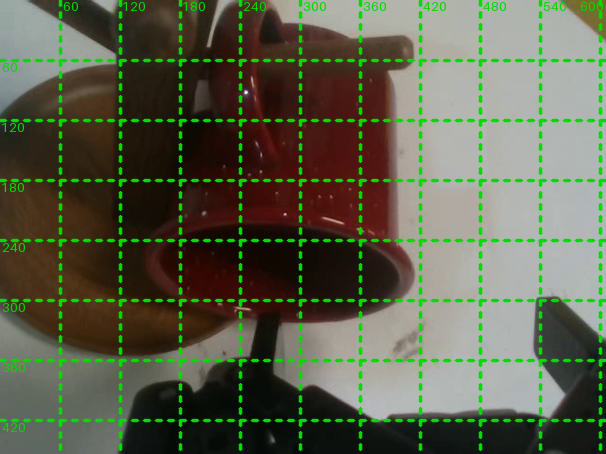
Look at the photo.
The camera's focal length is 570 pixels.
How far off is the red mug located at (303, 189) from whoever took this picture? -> 177 millimeters
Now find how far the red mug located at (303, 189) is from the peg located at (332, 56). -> 41 millimeters
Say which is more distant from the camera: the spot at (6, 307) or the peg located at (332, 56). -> the spot at (6, 307)
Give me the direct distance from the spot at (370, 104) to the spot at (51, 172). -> 156 millimeters
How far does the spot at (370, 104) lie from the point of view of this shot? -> 208 millimeters
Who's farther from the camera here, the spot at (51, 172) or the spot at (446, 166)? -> the spot at (446, 166)
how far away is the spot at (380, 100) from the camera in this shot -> 214 millimeters
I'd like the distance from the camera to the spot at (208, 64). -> 161 millimeters
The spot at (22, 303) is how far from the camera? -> 245 millimeters
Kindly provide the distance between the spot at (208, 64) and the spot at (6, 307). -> 157 millimeters
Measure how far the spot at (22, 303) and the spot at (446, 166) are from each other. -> 241 millimeters
